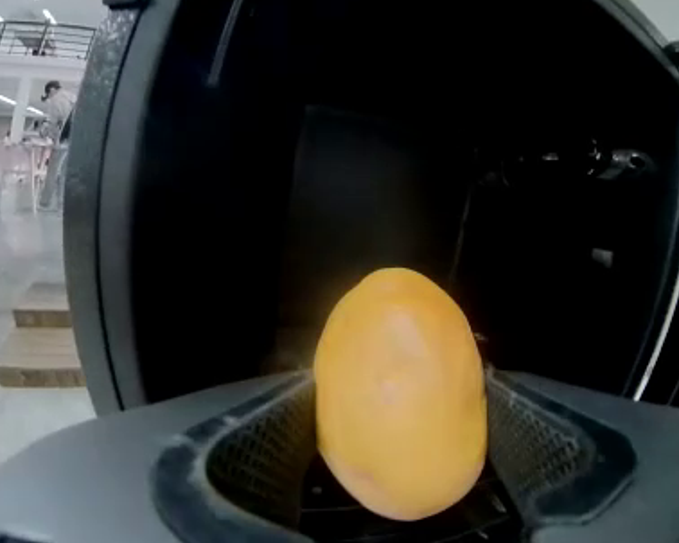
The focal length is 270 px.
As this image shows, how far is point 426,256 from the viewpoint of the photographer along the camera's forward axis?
44.7cm

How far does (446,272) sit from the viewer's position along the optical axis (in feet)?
1.485

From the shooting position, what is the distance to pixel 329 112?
388mm

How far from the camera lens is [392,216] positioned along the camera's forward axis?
432 mm

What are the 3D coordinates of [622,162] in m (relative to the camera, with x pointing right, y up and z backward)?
(0.254, 0.097, -0.152)

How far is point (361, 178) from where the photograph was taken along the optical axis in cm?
41.6

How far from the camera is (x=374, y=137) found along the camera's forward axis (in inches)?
15.61

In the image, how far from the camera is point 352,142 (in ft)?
1.315

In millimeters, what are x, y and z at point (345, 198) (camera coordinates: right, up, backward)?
(8, 116, -427)

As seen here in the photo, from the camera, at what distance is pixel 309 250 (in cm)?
45.3

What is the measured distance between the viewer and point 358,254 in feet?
1.479
